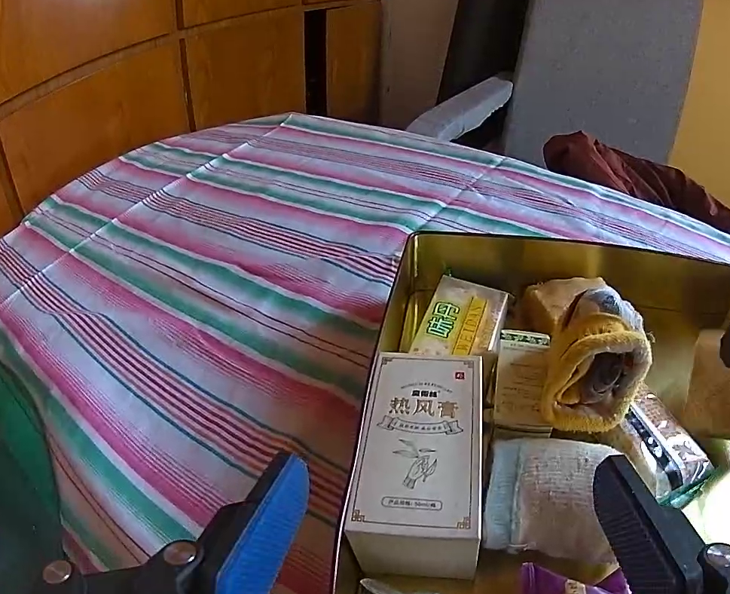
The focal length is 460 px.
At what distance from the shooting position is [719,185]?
2.491 feet

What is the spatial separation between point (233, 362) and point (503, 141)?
909mm

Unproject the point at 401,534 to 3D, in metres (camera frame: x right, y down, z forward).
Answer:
(0.011, 0.086, 0.152)

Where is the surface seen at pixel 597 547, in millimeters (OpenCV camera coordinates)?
(93, 104, 153)

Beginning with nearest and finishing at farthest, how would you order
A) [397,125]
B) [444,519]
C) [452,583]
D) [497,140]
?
1. [444,519]
2. [452,583]
3. [497,140]
4. [397,125]

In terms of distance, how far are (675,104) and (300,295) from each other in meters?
0.893

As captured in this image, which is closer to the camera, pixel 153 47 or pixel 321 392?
pixel 321 392

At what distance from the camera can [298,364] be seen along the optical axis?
0.297m

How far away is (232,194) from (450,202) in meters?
0.241

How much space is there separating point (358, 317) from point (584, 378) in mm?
172

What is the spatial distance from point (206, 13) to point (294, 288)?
719 millimetres

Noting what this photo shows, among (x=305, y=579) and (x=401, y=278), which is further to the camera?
(x=401, y=278)

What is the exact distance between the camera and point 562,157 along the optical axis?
1.785ft

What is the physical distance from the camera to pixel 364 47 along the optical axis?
4.012 feet

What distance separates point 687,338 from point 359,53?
1.218 metres

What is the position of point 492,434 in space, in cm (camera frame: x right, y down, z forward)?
(6.2, 6.9, 21.7)

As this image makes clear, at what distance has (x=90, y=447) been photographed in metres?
0.245

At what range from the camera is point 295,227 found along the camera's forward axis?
434 millimetres

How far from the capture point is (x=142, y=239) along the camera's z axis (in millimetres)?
439

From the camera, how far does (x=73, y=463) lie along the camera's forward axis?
238 millimetres

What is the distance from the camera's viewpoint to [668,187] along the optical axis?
0.520 m

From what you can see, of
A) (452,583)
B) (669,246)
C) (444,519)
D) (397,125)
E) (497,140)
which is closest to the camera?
(444,519)
